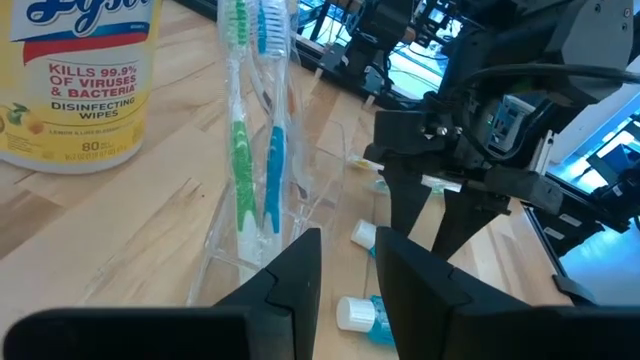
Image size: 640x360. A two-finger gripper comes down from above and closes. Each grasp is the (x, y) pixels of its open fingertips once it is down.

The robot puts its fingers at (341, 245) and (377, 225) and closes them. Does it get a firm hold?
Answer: Yes

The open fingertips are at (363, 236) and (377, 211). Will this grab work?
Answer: No

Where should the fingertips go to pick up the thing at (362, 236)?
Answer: [[344, 222], [379, 249]]

